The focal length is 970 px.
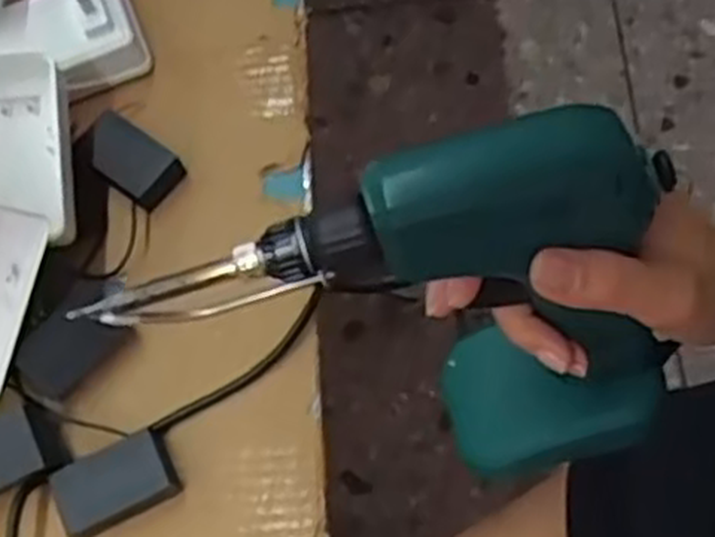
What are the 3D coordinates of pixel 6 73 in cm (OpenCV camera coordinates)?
(-16.3, -9.0, 45.1)

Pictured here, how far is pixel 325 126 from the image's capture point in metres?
1.234

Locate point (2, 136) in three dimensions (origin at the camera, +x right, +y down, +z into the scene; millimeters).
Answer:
(-167, -62, 456)

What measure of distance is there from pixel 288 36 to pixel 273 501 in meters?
0.236

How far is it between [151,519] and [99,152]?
6.82 inches

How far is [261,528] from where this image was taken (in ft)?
1.336

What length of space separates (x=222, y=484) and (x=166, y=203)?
13.8cm

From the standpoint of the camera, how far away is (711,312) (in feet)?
1.110

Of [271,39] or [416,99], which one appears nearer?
[271,39]

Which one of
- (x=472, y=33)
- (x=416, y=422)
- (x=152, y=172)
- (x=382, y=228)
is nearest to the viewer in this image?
(x=382, y=228)

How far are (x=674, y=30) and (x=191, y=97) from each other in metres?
0.934

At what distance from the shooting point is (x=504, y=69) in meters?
1.284

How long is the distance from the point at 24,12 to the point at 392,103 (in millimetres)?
851

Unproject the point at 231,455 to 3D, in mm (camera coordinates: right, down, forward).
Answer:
(-55, 82, 422)

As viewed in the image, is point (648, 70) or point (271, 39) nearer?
point (271, 39)

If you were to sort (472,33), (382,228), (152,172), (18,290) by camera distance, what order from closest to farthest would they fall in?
(382,228) → (18,290) → (152,172) → (472,33)

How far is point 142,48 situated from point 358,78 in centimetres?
88.0

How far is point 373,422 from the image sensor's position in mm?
1139

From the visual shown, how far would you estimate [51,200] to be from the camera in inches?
17.02

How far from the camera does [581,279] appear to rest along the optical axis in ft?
1.034

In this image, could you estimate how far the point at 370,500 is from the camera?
1105mm

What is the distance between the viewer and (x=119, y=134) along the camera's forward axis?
1.535ft
